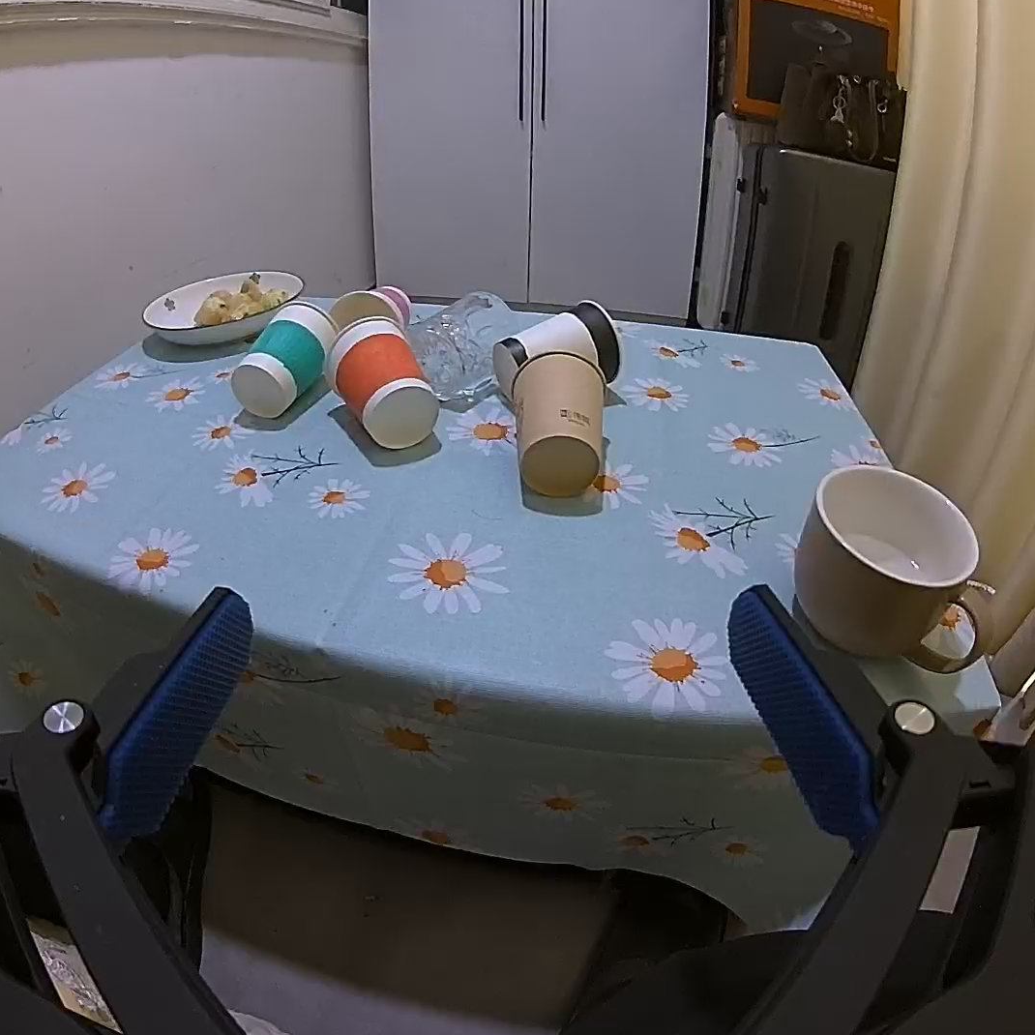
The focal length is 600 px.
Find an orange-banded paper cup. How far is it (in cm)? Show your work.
Pixel: (372, 368)
Edges: (345, 403), (419, 365)
Size in pixels = √((419 - 345)² + (403 - 365)²) = 83 px
Real size ≈ 6.2 cm
Depth = focal length · real size / size in pixels = 600 · 6.2 / 83 = 44.8 cm
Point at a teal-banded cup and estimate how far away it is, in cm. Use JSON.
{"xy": [286, 359], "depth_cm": 46.5}
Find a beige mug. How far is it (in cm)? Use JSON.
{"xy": [888, 550], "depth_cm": 29.5}
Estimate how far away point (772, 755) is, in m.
0.235
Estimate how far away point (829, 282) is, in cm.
111.9
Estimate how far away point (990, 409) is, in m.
0.798
